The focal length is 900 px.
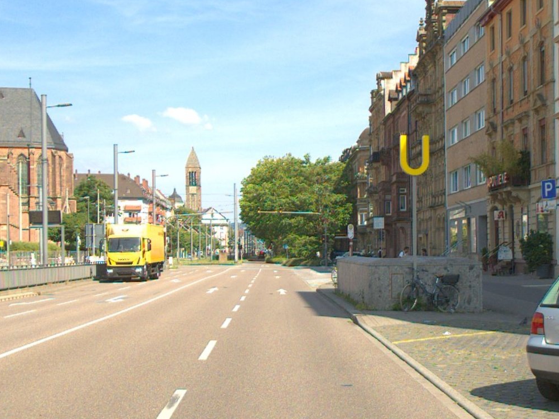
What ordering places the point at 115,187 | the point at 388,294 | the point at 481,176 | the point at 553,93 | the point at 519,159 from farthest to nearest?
the point at 115,187
the point at 481,176
the point at 519,159
the point at 553,93
the point at 388,294

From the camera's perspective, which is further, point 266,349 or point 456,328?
point 456,328

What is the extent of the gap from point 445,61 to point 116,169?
26302 millimetres

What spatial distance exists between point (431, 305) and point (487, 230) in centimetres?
3302

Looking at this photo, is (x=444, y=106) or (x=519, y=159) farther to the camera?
(x=444, y=106)

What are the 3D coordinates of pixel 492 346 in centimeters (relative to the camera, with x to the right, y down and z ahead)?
(351, 215, 1468)

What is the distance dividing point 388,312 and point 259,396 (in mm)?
12745

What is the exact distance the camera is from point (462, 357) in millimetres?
12981

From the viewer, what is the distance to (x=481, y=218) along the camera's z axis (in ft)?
195

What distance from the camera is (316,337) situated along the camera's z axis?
54.0ft

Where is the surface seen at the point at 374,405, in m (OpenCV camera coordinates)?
(0.97, 1.91, 9.13)

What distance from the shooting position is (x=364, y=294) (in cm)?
2518

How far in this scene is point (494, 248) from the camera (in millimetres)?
52964

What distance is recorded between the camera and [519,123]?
4944cm

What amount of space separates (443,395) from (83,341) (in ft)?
25.7

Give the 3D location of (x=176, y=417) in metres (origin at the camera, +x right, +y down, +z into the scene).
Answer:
(-0.95, 1.84, 8.30)

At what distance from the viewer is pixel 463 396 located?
9446mm

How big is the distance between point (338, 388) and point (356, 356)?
3150mm

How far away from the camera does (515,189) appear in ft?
155

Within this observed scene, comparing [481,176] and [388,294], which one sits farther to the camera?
[481,176]

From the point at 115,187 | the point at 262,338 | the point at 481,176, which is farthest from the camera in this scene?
the point at 115,187

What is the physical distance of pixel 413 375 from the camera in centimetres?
1127

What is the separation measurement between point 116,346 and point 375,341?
4.50 metres
